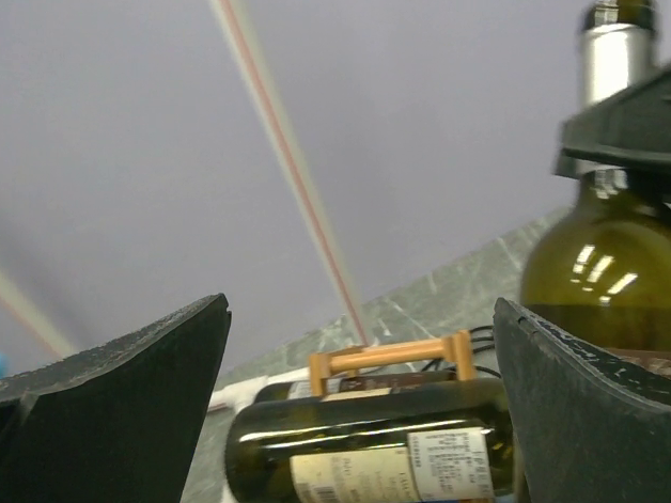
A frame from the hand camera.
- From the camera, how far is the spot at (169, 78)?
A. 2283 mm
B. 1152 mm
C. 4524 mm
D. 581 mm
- D
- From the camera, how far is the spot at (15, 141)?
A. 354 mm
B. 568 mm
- B
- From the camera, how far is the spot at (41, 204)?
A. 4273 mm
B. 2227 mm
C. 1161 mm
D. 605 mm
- D
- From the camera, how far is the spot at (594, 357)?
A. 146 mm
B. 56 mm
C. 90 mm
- C
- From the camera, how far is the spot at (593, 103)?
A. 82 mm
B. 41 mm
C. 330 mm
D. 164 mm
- D
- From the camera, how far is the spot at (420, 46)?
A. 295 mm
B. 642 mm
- B
